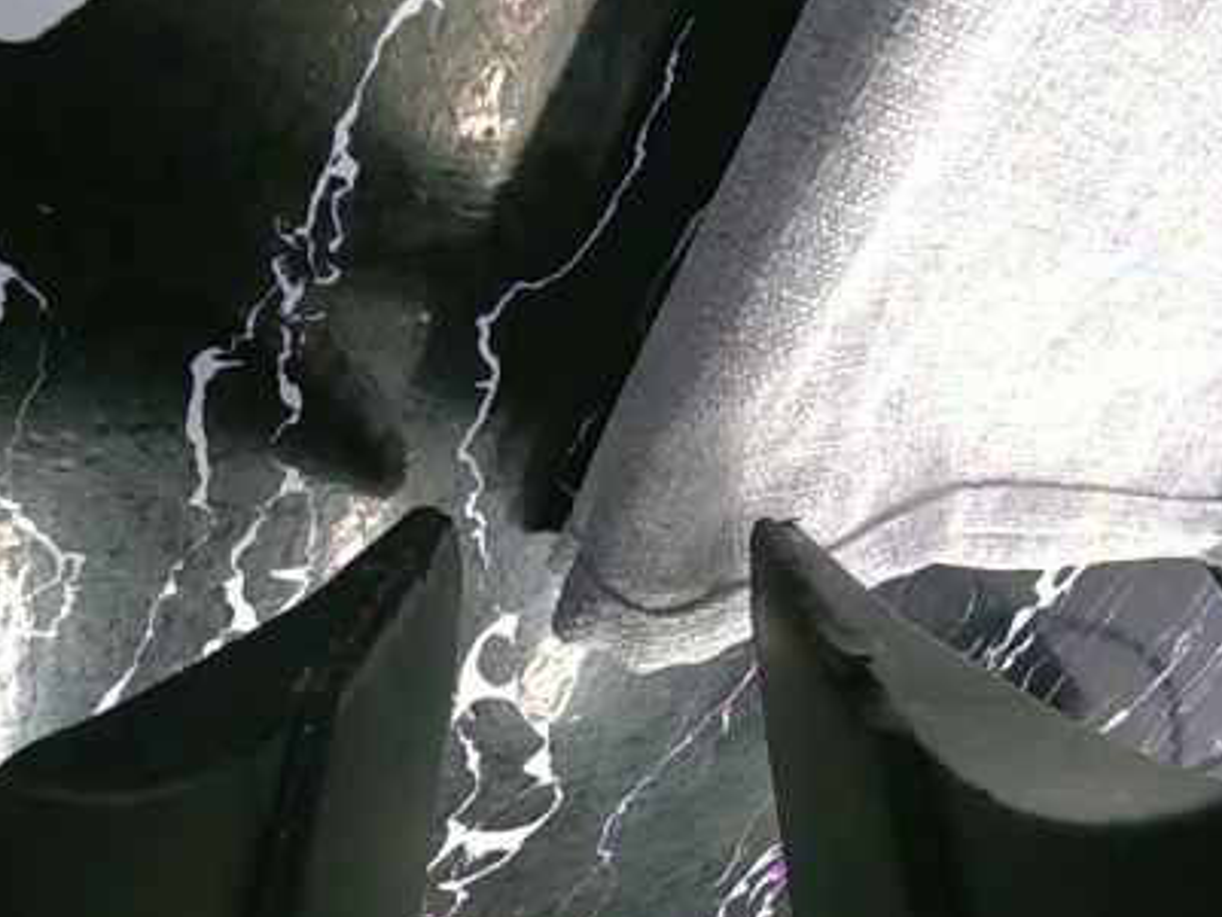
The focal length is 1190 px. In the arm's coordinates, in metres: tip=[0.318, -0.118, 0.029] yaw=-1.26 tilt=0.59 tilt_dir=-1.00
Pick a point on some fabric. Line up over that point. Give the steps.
Fabric: at (1202, 10)
Spot straight below the gripper: (584, 507)
Gap right in the image ≈ 0.111 m
Gap up in the image ≈ 0.041 m
Image right, in the arm's axes = (cos(yaw), sin(yaw)) = (cos(-1.26), sin(-1.26)) = (0.306, -0.952)
Image up, in the arm's axes = (-sin(yaw), cos(yaw)) = (0.952, 0.306)
Move = gap right * image right + gap up * image up = 0.111 * (0.306, -0.952) + 0.041 * (0.952, 0.306) = (0.073, -0.093) m
Target = tip + move = (0.318, -0.118) + (0.073, -0.093) = (0.391, -0.211) m
Length of the move = sqrt(0.073^2 + (-0.093)^2) = 0.118 m
Lined up already (within 0.02 m)? 0.118 >= 0.02, so no
